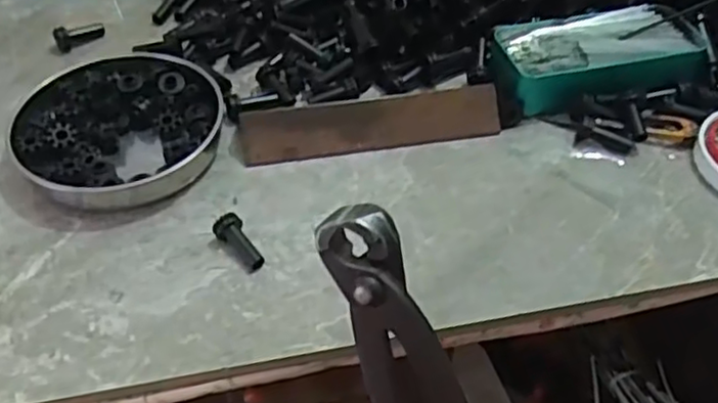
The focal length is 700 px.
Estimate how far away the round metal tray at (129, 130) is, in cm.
48.4
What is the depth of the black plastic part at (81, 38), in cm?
56.5
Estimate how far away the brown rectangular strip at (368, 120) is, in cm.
48.4
